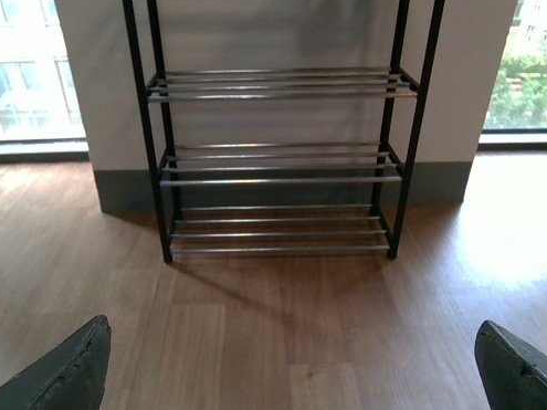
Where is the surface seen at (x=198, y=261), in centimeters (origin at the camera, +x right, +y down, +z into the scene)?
(-17.1, 12.9, 99.0)

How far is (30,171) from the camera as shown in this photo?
1399mm

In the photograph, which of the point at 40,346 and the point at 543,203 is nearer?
the point at 40,346

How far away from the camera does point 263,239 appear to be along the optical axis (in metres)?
1.063

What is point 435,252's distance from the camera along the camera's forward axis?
3.388ft

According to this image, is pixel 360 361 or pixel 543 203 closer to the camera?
pixel 360 361

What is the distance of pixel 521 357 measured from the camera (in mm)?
84

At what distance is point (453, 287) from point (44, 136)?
1331 millimetres

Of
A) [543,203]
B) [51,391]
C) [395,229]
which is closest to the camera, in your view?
[51,391]

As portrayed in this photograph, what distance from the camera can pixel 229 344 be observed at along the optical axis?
0.777m

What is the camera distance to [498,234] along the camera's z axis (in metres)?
1.102

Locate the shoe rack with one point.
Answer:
(280,160)

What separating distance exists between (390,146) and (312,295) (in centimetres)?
43.8

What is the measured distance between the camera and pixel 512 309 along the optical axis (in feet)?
2.817

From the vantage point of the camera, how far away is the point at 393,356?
757 millimetres

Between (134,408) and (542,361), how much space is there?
2.289 ft

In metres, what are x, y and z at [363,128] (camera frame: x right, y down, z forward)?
(0.218, -0.185, 1.100)

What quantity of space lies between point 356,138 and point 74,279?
735mm
